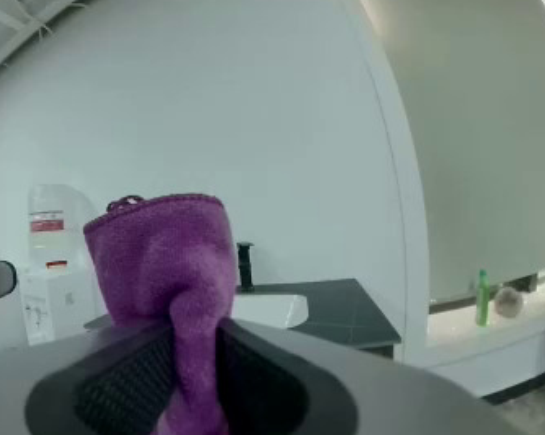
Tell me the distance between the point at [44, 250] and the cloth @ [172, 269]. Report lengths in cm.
approx 130 cm
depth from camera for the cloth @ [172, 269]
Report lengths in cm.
Close to 10 cm.
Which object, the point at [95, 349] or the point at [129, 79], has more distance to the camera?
That would be the point at [129, 79].
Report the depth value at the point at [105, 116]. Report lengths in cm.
About 104 cm.
